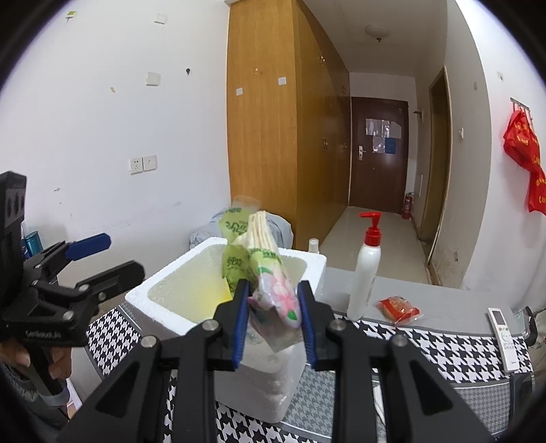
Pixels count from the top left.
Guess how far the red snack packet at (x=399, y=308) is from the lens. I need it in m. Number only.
0.33

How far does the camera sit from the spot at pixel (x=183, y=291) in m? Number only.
0.24

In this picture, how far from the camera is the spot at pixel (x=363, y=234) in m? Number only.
2.52

